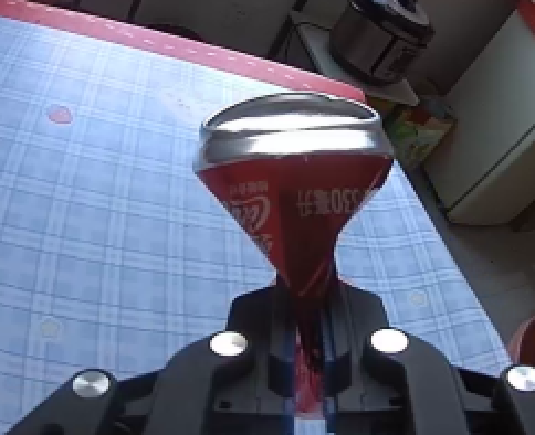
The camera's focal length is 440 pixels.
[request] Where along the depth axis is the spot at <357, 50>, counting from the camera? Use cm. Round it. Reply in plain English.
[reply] The spot at <357, 50> sits about 119 cm away.
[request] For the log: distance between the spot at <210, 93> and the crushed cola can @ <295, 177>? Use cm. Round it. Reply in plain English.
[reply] It's about 43 cm.
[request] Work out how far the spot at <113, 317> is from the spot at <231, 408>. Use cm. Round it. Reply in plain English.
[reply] My estimate is 26 cm.
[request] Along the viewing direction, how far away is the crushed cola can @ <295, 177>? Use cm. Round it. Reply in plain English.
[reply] Somewhere near 9 cm.
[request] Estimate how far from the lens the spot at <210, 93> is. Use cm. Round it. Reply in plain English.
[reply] Depth: 49 cm.
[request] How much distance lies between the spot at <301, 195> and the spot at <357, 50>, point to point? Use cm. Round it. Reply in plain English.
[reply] Approximately 123 cm.
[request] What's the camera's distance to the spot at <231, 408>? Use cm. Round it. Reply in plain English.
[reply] Estimated at 7 cm.
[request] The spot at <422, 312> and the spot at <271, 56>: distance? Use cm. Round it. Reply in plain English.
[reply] Just about 134 cm.
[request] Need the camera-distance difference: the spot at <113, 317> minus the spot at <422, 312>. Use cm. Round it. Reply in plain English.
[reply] Around -11 cm, I think.
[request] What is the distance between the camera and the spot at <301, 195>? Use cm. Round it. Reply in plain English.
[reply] About 9 cm from the camera.
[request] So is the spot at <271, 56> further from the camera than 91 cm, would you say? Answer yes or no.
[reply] Yes.
